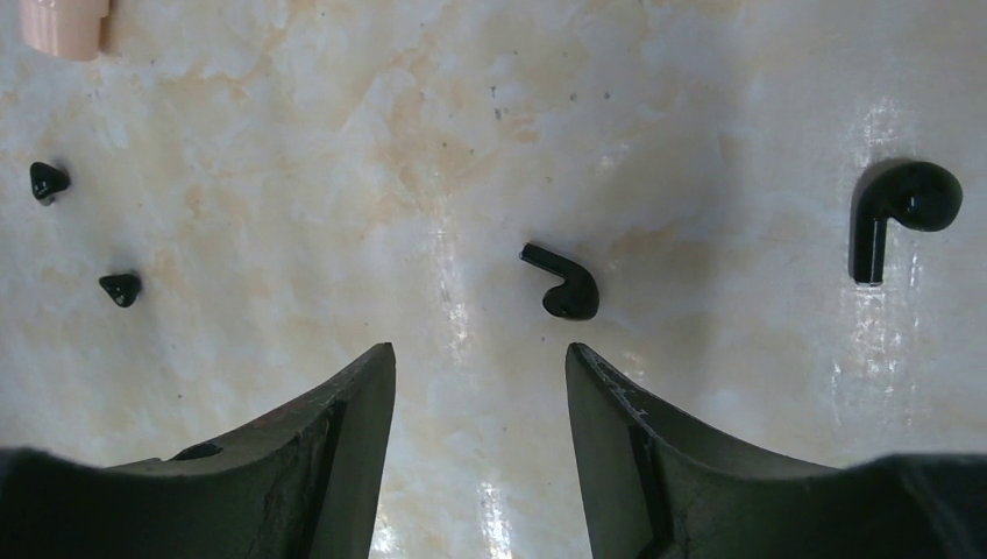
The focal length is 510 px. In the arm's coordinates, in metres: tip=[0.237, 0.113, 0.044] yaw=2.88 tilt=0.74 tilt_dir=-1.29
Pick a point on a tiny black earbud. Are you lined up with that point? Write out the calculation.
Tiny black earbud: at (570, 302)
Spot straight below the gripper: (522, 320)
Offset right in the image ≈ 0.018 m
Offset up in the image ≈ 0.010 m
Image right, in the arm's axes = (cos(yaw), sin(yaw)) = (cos(2.88), sin(2.88)) = (-0.966, 0.259)
Image up, in the arm's axes = (-sin(yaw), cos(yaw)) = (-0.259, -0.966)
Move = offset right × image right + offset up × image up = 0.018 × (-0.966, 0.259) + 0.010 × (-0.259, -0.966) = (-0.020, -0.005) m
Target = tip + move = (0.237, 0.113) + (-0.020, -0.005) = (0.217, 0.108) m
Distance to move = √((-0.020)² + (-0.005)²) = 0.021 m
Lined up (within 0.02 m)? 0.021 ≥ 0.02, so no
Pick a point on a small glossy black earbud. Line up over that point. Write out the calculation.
Small glossy black earbud: at (49, 181)
Spot straight below the gripper: (522, 320)
Offset right in the image ≈ -0.262 m
Offset up in the image ≈ 0.042 m
Image right, in the arm's axes = (cos(yaw), sin(yaw)) = (cos(2.88), sin(2.88)) = (-0.966, 0.259)
Image up, in the arm's axes = (-sin(yaw), cos(yaw)) = (-0.259, -0.966)
Move = offset right × image right + offset up × image up = -0.262 × (-0.966, 0.259) + 0.042 × (-0.259, -0.966) = (0.242, -0.108) m
Target = tip + move = (0.237, 0.113) + (0.242, -0.108) = (0.479, 0.005) m
Distance to move = √(0.242² + (-0.108)²) = 0.265 m
Lined up to begin with (within 0.02 m)? 0.265 ≥ 0.02, so no
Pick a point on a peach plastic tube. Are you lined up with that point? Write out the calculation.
Peach plastic tube: at (49, 23)
Spot straight below the gripper: (522, 320)
Offset right in the image ≈ -0.196 m
Offset up in the image ≈ 0.107 m
Image right, in the arm's axes = (cos(yaw), sin(yaw)) = (cos(2.88), sin(2.88)) = (-0.966, 0.259)
Image up, in the arm's axes = (-sin(yaw), cos(yaw)) = (-0.259, -0.966)
Move = offset right × image right + offset up × image up = -0.196 × (-0.966, 0.259) + 0.107 × (-0.259, -0.966) = (0.162, -0.154) m
Target = tip + move = (0.237, 0.113) + (0.162, -0.154) = (0.399, -0.041) m
Distance to move = √(0.162² + (-0.154)²) = 0.224 m
Lined up (within 0.02 m)? 0.224 ≥ 0.02, so no
